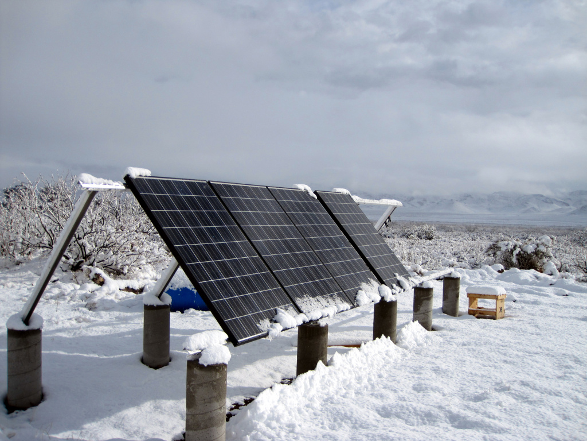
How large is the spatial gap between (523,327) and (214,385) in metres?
8.15

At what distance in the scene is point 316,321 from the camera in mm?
6316

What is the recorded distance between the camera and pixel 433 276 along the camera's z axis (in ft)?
33.2

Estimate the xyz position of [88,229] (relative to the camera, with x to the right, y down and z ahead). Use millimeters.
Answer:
(-7045, 305, 14406)

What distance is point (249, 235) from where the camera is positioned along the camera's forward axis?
612 centimetres

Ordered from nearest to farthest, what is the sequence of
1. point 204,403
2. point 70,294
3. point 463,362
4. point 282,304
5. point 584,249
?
point 204,403 → point 282,304 → point 463,362 → point 70,294 → point 584,249

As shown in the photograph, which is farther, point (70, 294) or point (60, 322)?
point (70, 294)

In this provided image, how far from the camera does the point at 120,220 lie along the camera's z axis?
653 inches

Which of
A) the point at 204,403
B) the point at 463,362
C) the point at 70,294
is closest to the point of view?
the point at 204,403

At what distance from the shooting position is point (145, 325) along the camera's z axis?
6.94 metres

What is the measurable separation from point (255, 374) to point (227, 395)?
0.88 meters

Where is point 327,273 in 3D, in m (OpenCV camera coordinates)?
(0.55, 0.86, 6.88)

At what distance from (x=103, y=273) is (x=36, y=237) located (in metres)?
3.70

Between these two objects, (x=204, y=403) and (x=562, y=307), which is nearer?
(x=204, y=403)

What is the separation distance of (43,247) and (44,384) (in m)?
9.77

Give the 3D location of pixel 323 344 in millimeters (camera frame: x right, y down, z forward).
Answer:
(459, 1883, 6387)

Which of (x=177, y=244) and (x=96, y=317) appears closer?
(x=177, y=244)

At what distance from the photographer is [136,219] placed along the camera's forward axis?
17.8m

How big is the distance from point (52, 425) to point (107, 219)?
11.4 m

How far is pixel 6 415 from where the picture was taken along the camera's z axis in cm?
532

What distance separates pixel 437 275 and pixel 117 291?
875 centimetres

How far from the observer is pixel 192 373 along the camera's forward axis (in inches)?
173

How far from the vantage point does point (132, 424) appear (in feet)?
16.9
